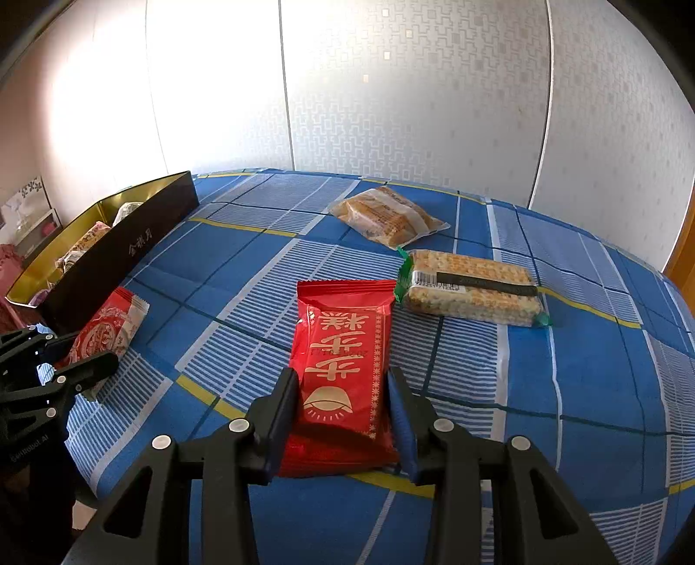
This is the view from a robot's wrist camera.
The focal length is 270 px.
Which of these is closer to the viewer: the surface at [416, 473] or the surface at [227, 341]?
the surface at [416, 473]
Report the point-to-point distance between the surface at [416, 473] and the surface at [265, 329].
11.8 cm
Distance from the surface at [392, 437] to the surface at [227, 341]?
10.7 cm
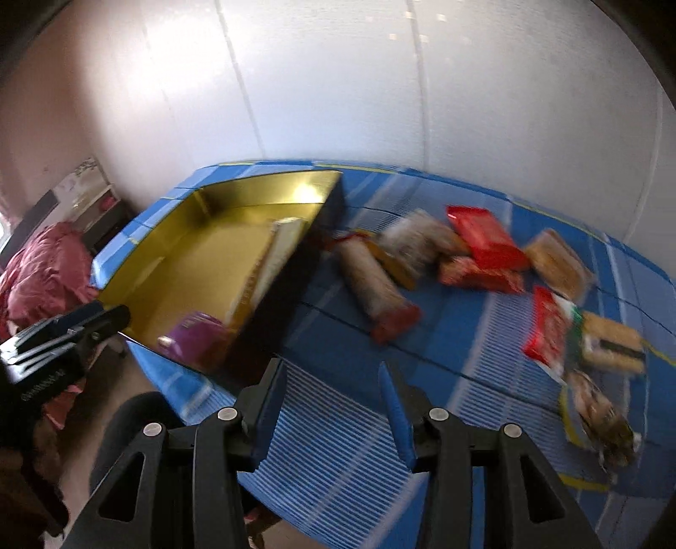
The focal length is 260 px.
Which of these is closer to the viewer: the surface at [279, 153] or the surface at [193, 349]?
the surface at [193, 349]
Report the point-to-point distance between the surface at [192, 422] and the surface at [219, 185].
35.0 cm
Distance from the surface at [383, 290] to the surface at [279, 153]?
48.6 cm
